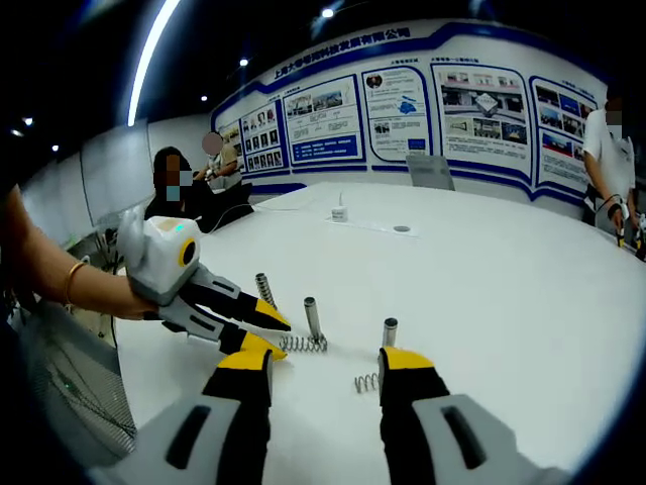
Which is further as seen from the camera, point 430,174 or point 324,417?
point 430,174

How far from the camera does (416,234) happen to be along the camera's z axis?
0.446 m

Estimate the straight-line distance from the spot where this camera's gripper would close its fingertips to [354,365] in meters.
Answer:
0.085

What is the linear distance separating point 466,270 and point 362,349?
0.229 meters

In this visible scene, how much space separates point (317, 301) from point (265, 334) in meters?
0.085

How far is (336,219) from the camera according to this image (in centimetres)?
56.1

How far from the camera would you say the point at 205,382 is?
16.7 cm

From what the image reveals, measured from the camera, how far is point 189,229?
0.514 ft

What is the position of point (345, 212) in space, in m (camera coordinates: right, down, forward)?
(0.050, -0.099, 0.560)

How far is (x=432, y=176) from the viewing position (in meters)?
1.282

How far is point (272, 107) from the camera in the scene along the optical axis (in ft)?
8.560

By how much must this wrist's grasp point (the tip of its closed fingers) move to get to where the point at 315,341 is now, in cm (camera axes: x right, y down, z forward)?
(-1.7, 4.0, 9.5)

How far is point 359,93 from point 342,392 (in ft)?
8.293

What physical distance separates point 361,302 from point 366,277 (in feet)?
0.196

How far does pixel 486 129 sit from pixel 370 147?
1.274 m

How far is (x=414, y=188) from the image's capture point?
0.923 meters

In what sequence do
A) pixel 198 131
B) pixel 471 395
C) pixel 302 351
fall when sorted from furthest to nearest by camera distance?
pixel 198 131
pixel 302 351
pixel 471 395

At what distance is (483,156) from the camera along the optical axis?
1.429 metres

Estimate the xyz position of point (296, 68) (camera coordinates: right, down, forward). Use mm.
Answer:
(-416, -2459, 2070)

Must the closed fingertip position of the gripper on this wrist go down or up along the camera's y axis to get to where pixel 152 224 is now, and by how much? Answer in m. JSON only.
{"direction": "up", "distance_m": 0.082}

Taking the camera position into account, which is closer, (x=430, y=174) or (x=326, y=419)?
(x=326, y=419)

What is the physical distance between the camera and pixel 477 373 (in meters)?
0.143

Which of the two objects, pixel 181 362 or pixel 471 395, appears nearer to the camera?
pixel 471 395

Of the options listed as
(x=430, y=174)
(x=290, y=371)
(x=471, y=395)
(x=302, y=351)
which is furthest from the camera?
(x=430, y=174)

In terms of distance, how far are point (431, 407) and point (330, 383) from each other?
150mm

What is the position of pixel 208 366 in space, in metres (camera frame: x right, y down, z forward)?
(-0.135, 0.133, 0.188)

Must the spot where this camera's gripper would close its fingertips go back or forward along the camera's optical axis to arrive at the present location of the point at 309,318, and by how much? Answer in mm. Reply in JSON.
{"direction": "forward", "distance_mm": 80}
